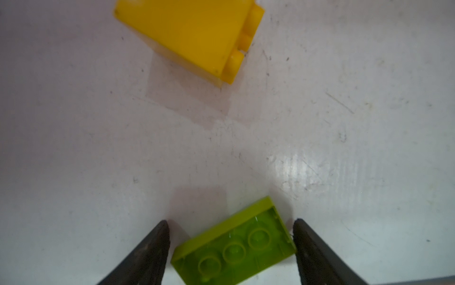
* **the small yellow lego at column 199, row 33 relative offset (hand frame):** 9 mm to the left, 94 mm up, 1 mm forward
